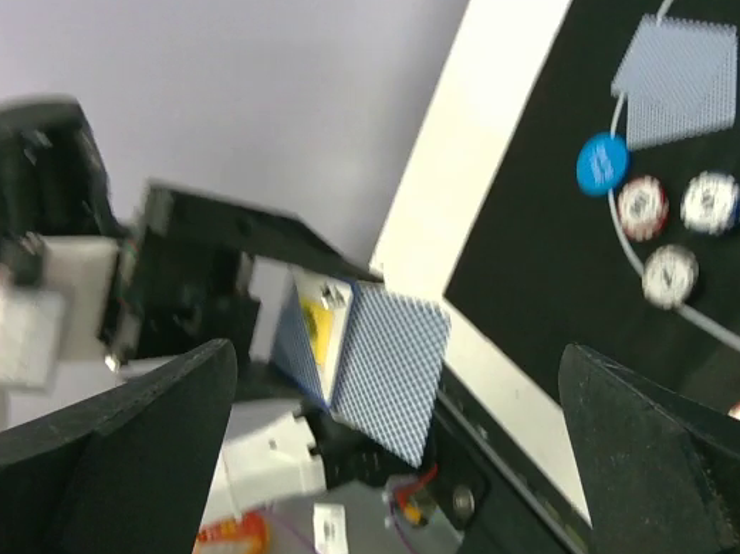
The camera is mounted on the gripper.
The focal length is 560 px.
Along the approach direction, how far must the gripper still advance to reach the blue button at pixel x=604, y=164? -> Looks like 12.0 inches.
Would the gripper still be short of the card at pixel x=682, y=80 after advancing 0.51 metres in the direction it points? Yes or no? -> No.
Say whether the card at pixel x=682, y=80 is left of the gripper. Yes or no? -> No.
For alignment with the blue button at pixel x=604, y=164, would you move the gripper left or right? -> Should be right.
